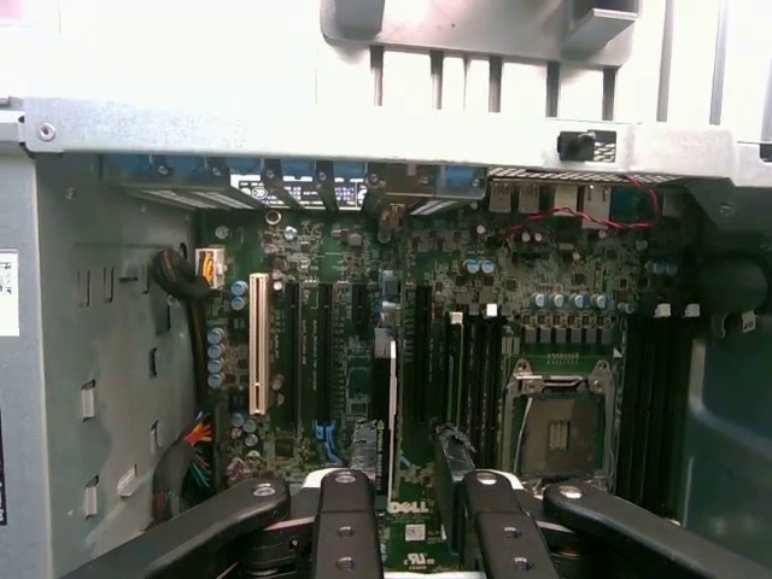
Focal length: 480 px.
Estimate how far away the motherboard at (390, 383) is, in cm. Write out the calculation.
Physical size ≈ 26.8 cm
Opposite edges: (219, 402), (625, 359)
Size in the image = √((625 - 219)² + (402 - 359)²) = 408 px
Depth = focal length · physical size / size in the image = 480 · 26.8 / 408 = 31.5 cm
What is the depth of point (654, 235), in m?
0.31
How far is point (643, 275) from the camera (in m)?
0.32
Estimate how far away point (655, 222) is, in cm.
31.1
